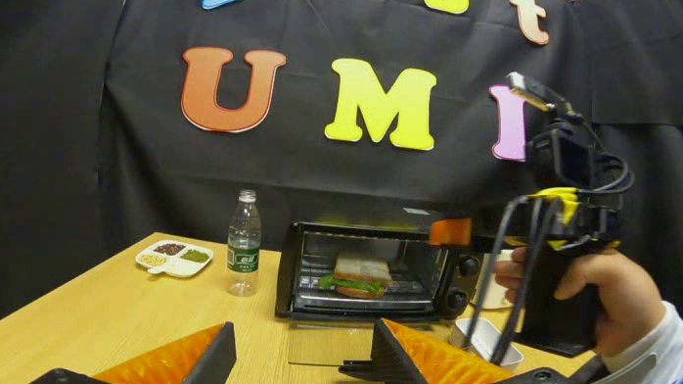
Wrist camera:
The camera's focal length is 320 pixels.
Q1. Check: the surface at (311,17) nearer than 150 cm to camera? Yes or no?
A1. Yes

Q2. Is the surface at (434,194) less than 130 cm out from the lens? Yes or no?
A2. Yes

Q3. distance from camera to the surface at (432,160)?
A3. That's 88.9 cm.

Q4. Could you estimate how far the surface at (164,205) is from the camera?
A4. It's 80.8 cm away.

